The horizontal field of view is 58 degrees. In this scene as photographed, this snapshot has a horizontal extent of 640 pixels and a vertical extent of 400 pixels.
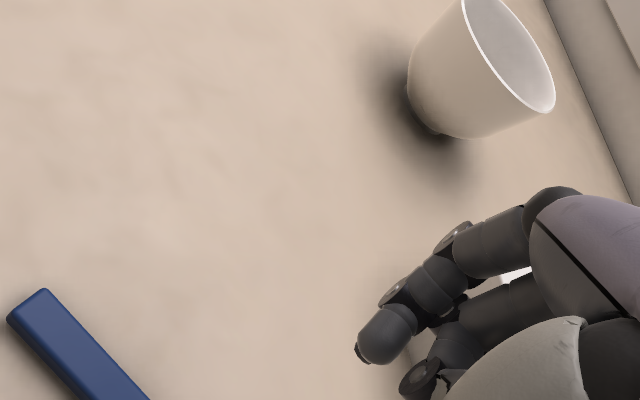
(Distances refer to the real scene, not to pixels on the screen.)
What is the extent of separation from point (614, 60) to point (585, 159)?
6.56 inches

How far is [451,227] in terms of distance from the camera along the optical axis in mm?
404

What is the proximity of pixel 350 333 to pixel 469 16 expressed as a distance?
0.869 feet

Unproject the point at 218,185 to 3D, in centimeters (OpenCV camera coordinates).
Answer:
(-5.0, -0.7, 28.4)

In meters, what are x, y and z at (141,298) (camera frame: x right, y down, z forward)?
(-0.072, 0.040, 0.233)

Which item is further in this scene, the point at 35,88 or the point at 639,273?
the point at 35,88

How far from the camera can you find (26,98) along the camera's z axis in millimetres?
238

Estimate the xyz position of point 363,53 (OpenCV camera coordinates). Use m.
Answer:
(0.032, -0.109, 0.429)

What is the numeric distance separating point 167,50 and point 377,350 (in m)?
0.215

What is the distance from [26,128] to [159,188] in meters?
0.059

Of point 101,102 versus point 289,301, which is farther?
point 289,301

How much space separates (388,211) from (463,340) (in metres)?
0.227

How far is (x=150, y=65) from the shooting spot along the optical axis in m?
0.289

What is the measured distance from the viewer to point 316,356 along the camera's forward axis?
278 mm

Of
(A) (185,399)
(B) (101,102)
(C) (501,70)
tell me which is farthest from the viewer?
(C) (501,70)

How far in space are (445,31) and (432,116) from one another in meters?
0.059

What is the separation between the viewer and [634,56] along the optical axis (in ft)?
2.278

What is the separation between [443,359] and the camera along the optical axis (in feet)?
0.439

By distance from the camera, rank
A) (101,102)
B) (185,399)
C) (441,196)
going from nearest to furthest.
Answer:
(185,399) < (101,102) < (441,196)

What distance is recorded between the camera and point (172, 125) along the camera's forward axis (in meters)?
0.281

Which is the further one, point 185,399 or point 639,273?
point 185,399

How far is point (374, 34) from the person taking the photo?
1.483 feet

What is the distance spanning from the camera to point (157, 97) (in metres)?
0.283
